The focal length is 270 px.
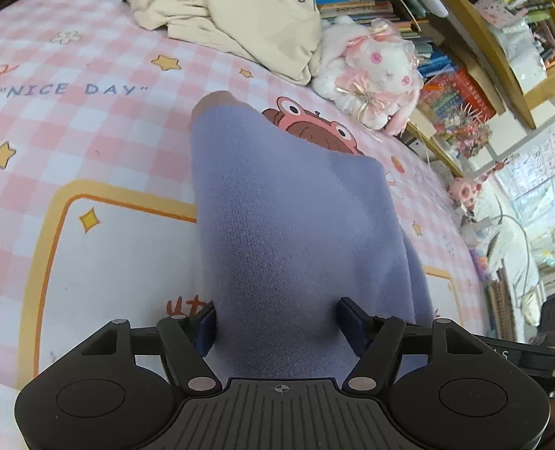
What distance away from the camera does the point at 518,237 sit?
117.0 cm

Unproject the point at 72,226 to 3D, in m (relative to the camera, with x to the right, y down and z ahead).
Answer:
(-0.123, -0.001, 0.132)

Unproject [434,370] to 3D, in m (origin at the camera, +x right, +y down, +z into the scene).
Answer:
(0.041, 0.038, 0.055)

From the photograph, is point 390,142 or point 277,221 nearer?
point 277,221

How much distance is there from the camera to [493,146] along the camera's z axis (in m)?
0.568

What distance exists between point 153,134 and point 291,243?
0.488ft

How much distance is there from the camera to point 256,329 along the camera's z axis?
110mm

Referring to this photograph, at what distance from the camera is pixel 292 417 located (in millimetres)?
46

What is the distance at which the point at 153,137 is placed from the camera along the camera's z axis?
0.639 ft

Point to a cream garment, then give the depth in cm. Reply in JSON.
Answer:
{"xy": [245, 26], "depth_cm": 31.6}

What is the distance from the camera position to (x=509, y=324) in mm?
384

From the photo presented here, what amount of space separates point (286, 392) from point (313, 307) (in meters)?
0.070

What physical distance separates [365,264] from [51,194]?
0.675 feet

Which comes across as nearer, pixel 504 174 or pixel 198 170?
pixel 198 170

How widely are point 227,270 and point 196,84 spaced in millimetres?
227

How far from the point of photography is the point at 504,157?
54.3 centimetres

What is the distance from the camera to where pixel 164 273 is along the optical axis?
0.154 metres

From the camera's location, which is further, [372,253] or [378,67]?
[378,67]

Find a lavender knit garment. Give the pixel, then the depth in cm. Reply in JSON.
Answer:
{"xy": [282, 219], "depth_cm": 13.8}

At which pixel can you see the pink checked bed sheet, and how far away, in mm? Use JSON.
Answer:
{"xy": [98, 142], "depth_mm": 165}
